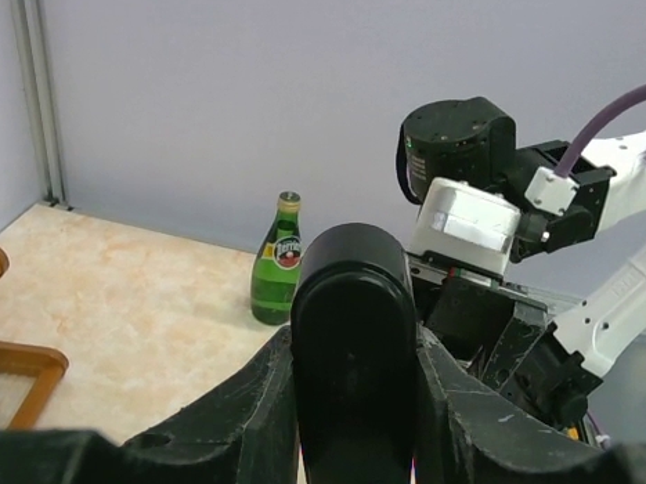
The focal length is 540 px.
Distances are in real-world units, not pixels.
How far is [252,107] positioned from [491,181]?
1.727ft

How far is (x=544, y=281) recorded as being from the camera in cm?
89.6

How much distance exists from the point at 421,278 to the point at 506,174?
0.345 feet

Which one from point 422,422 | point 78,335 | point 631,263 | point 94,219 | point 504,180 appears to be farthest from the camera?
point 94,219

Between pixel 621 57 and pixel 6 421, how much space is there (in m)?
0.83

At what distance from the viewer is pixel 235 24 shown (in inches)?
29.76

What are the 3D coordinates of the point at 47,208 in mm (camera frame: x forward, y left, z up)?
(882, 436, 53)

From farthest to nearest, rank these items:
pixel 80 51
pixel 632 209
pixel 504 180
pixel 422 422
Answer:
pixel 80 51 → pixel 632 209 → pixel 504 180 → pixel 422 422

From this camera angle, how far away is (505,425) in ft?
0.25

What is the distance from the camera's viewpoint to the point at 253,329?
2.388 feet

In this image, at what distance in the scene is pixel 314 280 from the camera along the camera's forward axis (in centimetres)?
11.8

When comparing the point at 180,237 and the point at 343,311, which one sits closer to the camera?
the point at 343,311

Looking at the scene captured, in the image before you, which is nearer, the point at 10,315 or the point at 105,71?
the point at 10,315

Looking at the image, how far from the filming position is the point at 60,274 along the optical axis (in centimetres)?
75.8

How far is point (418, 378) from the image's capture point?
11.8 centimetres

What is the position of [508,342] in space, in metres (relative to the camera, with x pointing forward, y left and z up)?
(0.305, -0.108, -0.058)

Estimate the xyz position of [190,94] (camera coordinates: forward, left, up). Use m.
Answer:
(0.822, 0.195, 0.217)

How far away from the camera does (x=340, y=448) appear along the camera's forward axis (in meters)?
0.13

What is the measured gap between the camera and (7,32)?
0.77 m

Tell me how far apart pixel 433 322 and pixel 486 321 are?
32 mm

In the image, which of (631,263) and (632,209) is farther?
(631,263)

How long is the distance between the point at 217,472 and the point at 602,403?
0.77 metres

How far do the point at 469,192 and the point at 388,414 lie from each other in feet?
0.56
